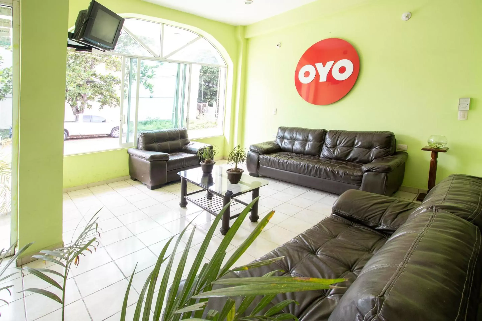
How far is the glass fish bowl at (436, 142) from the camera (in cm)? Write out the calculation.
Endpoints: (427, 141), (447, 141)
Actual span ~ 27.2 cm
Span in pixels = 447 - 427 = 20 px
Focal length ~ 270 px
Distance from the camera = focal length * actual span / span in pixels = 270 * 27.2 / 20 = 367.2 cm
